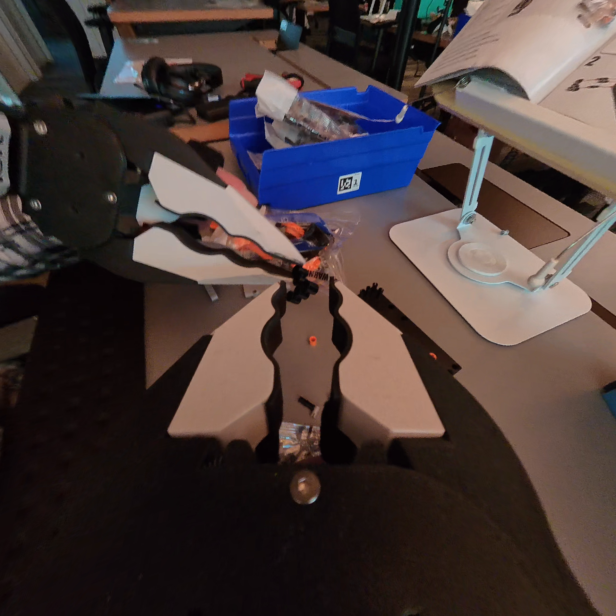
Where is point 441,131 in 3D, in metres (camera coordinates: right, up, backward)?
(1.134, 1.497, -2.194)

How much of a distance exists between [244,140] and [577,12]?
1.467 ft

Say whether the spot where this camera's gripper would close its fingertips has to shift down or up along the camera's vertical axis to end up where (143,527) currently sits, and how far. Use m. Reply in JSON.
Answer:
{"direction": "down", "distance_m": 0.052}

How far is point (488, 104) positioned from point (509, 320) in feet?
0.72

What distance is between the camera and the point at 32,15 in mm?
3453

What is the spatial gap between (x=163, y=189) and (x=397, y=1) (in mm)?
3325

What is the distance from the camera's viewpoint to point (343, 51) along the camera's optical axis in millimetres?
2088

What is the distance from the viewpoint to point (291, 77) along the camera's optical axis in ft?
1.96

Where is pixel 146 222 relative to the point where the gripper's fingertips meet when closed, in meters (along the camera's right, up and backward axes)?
(-0.107, 0.041, -0.018)

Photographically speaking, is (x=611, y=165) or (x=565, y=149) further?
(x=565, y=149)

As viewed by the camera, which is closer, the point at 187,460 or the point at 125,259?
the point at 187,460

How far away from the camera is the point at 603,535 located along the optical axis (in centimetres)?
18.9

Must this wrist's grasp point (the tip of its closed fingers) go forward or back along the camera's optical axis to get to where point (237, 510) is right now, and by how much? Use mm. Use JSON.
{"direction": "back", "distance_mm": 106}

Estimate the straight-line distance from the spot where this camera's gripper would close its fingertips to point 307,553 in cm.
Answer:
12.4

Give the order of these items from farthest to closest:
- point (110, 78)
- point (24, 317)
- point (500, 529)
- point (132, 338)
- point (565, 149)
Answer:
point (110, 78) > point (24, 317) > point (132, 338) > point (565, 149) > point (500, 529)

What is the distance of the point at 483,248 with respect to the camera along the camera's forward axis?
0.36 meters

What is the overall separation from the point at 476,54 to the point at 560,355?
1.015 ft

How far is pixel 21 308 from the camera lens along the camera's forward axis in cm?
40.9

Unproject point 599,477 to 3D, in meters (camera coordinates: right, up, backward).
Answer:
(0.237, -0.138, -0.210)

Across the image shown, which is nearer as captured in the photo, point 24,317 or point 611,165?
point 611,165

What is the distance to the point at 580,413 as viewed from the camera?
0.788 ft

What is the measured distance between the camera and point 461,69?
24.7 cm

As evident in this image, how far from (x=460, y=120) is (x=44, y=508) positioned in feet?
8.80

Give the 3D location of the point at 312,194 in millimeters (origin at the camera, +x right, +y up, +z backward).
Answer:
(6, 181, -412)

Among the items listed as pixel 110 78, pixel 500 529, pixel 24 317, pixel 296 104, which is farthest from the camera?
pixel 110 78

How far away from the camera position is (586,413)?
9.45 inches

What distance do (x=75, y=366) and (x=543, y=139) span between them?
0.45m
